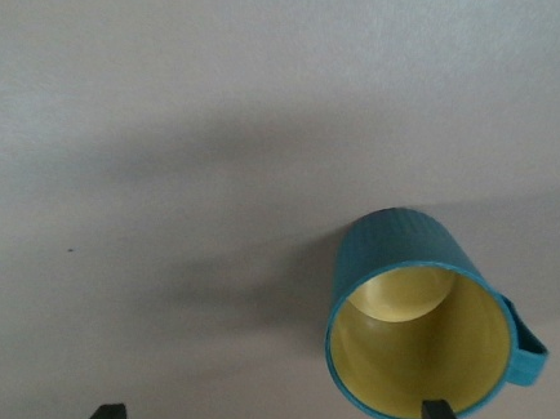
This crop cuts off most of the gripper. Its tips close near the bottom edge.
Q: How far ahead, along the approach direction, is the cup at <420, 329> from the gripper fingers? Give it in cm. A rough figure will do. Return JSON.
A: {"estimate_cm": 14}
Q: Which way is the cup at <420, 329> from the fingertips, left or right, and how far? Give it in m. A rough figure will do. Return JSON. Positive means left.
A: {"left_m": -0.08}
